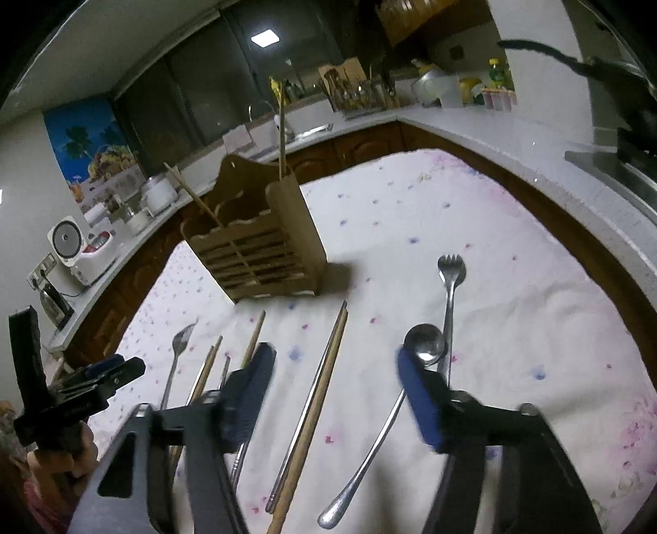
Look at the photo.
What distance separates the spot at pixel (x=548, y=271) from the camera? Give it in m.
0.193
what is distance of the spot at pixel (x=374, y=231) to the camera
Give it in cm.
36.1
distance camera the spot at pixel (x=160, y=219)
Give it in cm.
123.8
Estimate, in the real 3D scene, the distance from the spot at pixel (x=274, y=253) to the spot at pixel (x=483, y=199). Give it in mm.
314
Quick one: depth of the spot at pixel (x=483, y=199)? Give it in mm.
324
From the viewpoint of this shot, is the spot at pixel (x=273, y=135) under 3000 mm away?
yes
